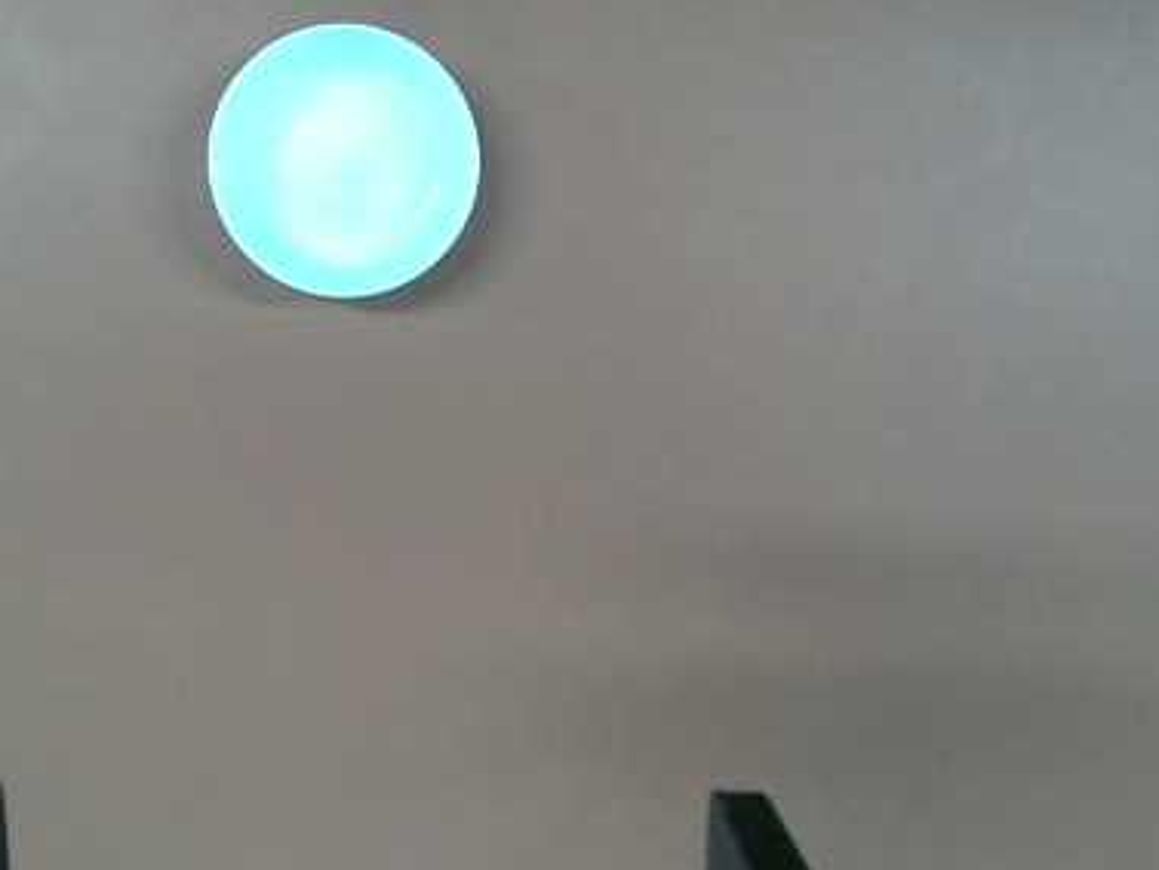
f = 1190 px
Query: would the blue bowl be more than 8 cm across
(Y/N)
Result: Y
